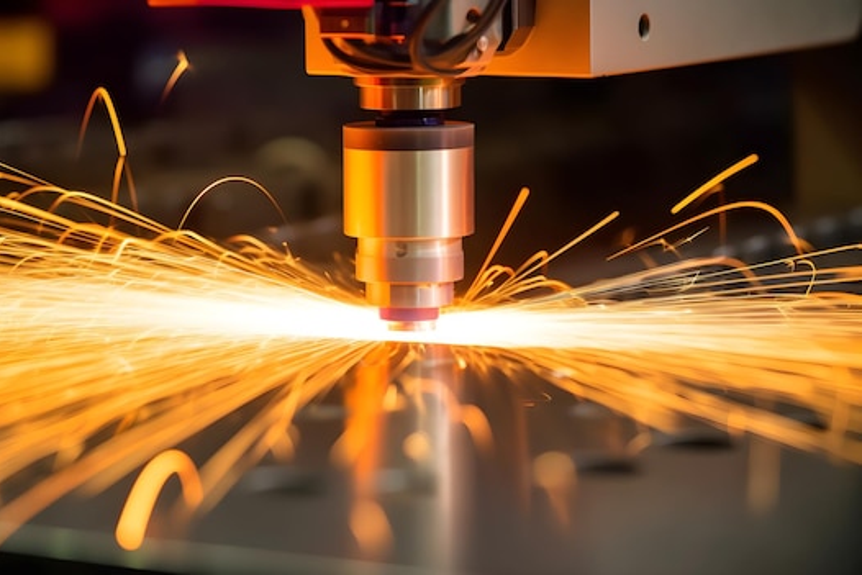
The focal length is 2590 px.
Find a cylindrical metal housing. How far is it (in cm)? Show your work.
Pixel: (408, 212)
Opposite edges: (408, 126), (410, 320)
Apparent span = sqrt((410 - 408)^2 + (320 - 126)^2) = 194 px
Actual span: about 9.0 cm
Distance from the camera = focal length * actual span / apparent span = 2590 * 9.0 / 194 = 120.2 cm
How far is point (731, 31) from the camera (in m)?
1.31
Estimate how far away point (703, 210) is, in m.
1.47
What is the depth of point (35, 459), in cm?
108.9
